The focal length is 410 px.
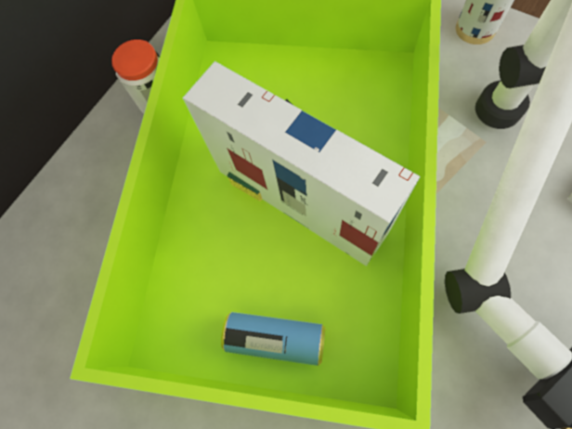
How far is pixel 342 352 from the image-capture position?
1.867 ft

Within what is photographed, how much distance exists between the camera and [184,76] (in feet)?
2.223

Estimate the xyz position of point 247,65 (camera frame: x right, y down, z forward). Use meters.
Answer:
(-0.069, -0.266, 0.742)

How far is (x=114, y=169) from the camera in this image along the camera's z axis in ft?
2.276

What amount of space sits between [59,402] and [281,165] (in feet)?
1.505

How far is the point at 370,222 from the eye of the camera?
1.468 feet

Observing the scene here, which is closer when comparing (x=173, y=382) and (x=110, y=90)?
(x=173, y=382)

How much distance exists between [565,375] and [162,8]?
3.247 ft

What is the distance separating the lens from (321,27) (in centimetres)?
70.0

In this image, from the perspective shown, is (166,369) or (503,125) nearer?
(166,369)

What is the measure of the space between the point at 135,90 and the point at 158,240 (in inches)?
9.30

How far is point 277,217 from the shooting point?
0.642 m

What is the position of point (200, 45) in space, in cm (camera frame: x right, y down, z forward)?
(-15.2, -29.9, 73.4)

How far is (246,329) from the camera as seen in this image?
1.762ft

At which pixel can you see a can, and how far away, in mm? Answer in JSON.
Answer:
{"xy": [273, 338], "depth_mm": 530}

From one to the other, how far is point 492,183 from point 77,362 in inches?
24.47

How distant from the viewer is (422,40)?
64.7cm
